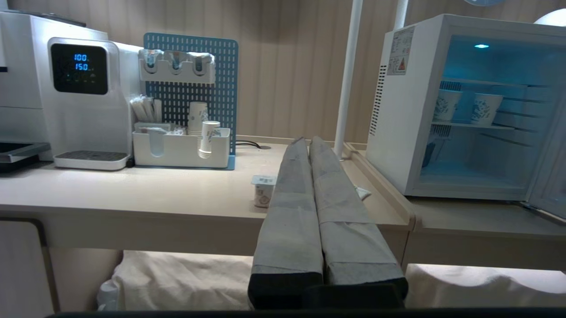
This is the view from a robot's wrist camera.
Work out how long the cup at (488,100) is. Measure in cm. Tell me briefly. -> 8.8 cm, roughly.
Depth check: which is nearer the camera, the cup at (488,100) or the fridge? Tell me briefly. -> That's the cup.
